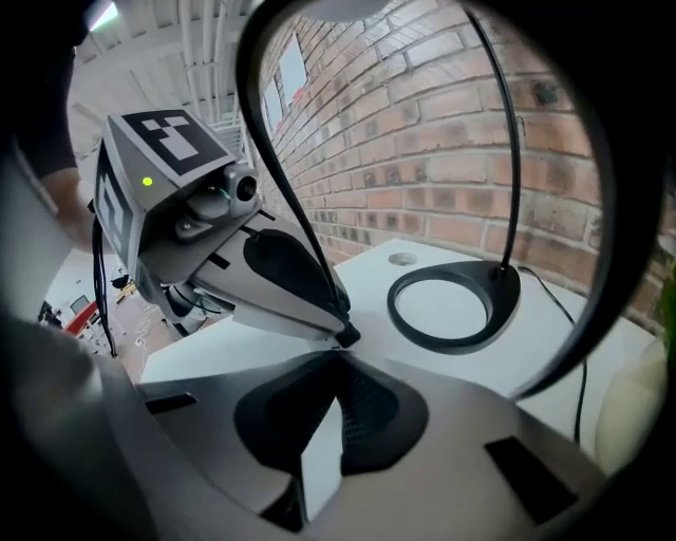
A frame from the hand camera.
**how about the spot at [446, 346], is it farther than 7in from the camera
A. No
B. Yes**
A

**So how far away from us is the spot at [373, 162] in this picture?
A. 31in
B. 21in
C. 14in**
C

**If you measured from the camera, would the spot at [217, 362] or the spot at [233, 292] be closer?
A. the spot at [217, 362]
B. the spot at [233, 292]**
B

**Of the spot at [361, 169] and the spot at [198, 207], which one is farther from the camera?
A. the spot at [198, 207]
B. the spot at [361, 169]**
B

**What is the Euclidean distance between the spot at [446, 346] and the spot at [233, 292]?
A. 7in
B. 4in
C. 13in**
A

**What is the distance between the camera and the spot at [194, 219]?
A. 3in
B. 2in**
A

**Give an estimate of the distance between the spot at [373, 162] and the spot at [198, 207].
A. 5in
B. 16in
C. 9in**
B

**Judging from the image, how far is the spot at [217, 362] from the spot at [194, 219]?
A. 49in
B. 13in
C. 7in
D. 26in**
C

